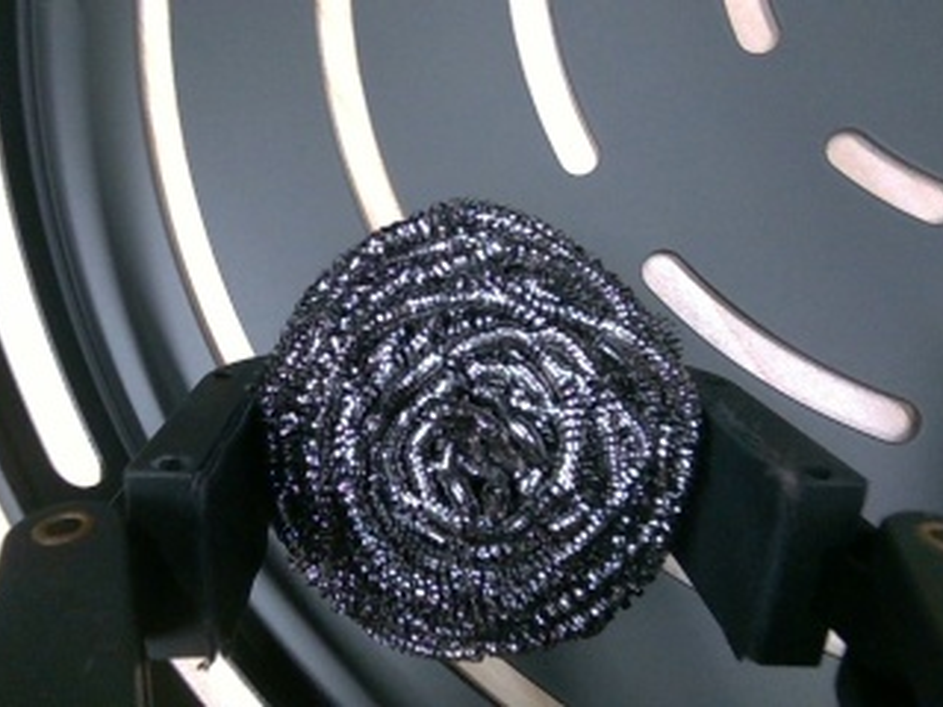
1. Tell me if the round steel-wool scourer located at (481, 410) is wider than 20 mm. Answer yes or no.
Yes
